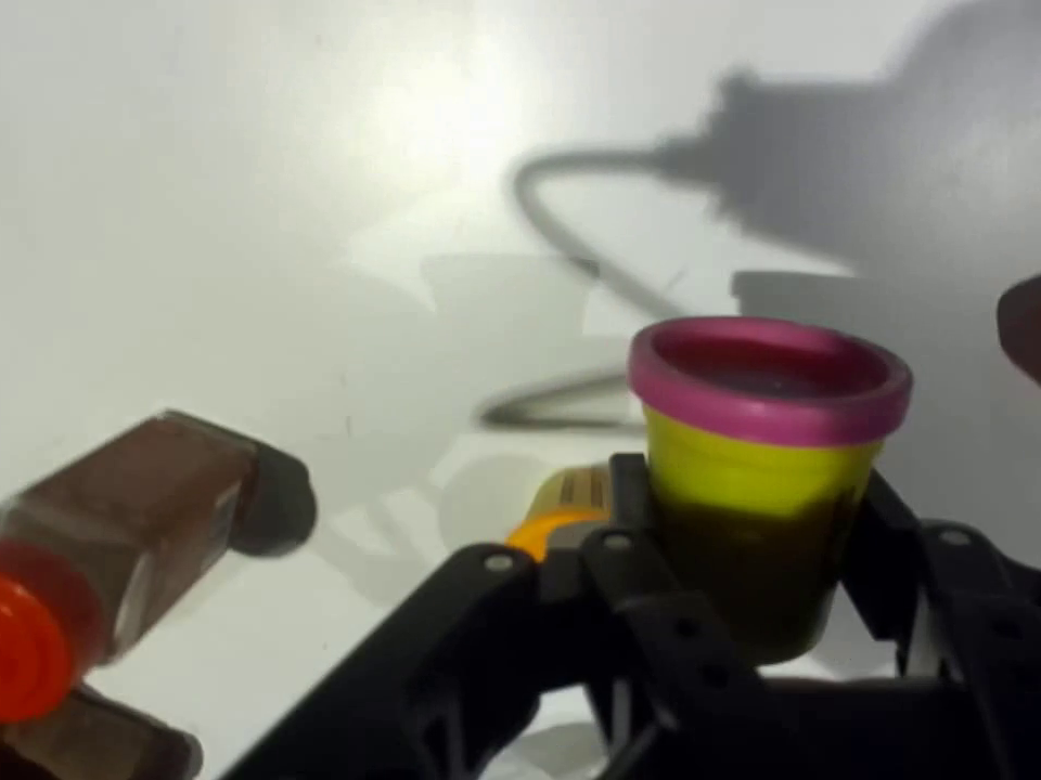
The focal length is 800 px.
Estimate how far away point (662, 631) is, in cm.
9.6
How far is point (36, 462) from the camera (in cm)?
30.1
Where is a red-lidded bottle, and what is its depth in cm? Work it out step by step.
Location: (106, 537)
Edges: (21, 492), (148, 629)
Apparent size = √((148 - 21)² + (629 - 492)²) = 187 px
Real size ≈ 5.1 cm
Distance from the camera = focal length × real size / apparent size = 800 × 5.1 / 187 = 21.8 cm
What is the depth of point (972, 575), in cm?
11.6
